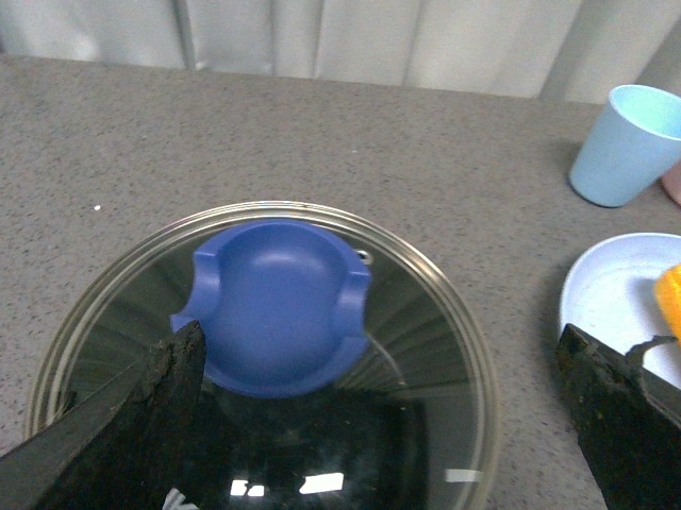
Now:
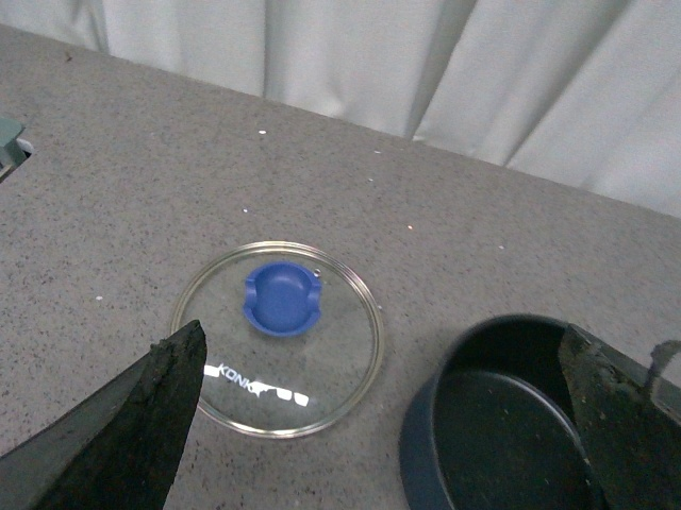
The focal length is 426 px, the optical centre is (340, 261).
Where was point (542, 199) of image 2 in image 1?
[356, 103]
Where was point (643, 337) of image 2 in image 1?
[476, 224]
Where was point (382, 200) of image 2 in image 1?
[147, 138]
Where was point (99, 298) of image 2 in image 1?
out of view
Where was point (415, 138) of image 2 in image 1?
[198, 66]
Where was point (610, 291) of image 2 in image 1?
[436, 183]
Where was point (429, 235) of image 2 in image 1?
[206, 165]
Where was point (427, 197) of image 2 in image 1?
[208, 124]
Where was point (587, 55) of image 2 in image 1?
out of view
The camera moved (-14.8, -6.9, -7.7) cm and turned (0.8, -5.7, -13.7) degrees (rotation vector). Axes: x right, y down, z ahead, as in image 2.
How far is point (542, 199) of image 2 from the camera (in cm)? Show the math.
Match in image 1: (356, 103)
Lens distortion: small
Without the rotation = (356, 103) rotated by (-0.8, 5.7, 13.7) degrees = (435, 121)
Disparity in x = 435 − 542 = -107 px
Pixels from centre = 435 − 340 = 95 px
Depth = (focal length × move right − pixels from centre × move ahead) ÷ disparity = (426 × (-14.8) − 95 × (-7.7)) ÷ (-107) = (-6304.8 − (-731.5)) ÷ (-107) = -5573.3 ÷ (-107) = 52.1 cm
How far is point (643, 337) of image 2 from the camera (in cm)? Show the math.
Match in image 1: (476, 224)
Lens distortion: small
Without the rotation = (476, 224) rotated by (-0.8, 5.7, 13.7) degrees = (528, 268)
Disparity in x = 528 − 643 = -115 px
Pixels from centre = 528 − 340 = 188 px
Depth = (focal length × move right − pixels from centre × move ahead) ÷ disparity = (426 × (-14.8) − 188 × (-7.7)) ÷ (-115) = (-6304.8 − (-1447.6)) ÷ (-115) = -4857.2 ÷ (-115) = 42.2 cm
